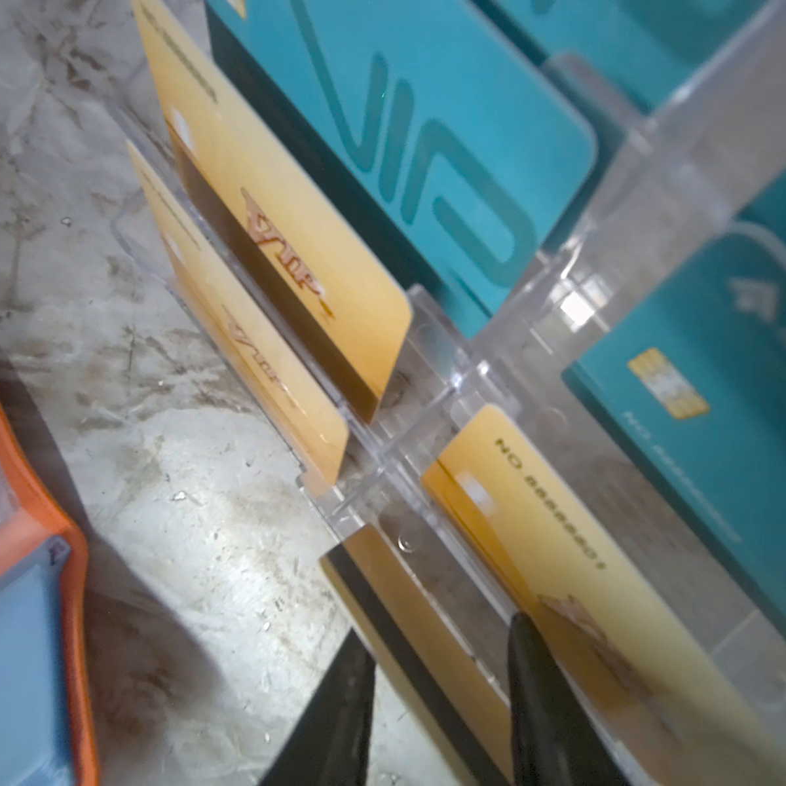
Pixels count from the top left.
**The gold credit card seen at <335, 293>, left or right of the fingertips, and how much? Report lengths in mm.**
left by 20 millimetres

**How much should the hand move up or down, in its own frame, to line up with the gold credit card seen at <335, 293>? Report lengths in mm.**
up by 64 millimetres

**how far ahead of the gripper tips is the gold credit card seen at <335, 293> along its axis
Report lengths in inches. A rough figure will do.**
~1 inch

